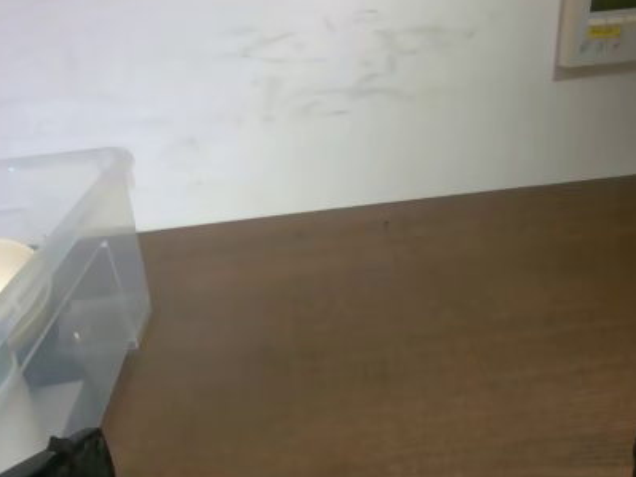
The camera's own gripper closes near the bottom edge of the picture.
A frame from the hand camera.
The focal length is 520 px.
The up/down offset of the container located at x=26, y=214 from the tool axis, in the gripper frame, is 0.065 metres down.
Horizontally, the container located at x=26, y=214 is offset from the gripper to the left.
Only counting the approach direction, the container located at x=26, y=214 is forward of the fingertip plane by 0.326 metres.
